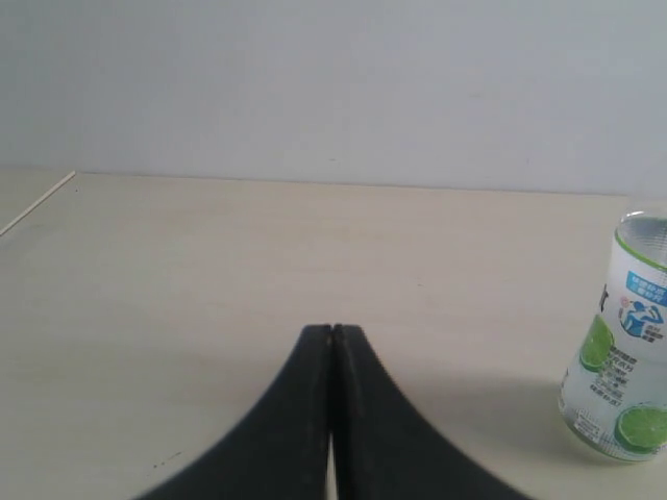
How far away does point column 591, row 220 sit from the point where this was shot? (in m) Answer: The camera is separated from point column 591, row 220 by 0.617 metres.
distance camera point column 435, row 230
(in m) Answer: In camera coordinates, point column 435, row 230 has a depth of 0.590 metres.
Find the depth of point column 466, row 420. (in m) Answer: The distance from the camera to point column 466, row 420 is 0.354 metres.
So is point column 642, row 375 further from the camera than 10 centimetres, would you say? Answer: Yes
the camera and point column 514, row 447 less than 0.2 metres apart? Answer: No
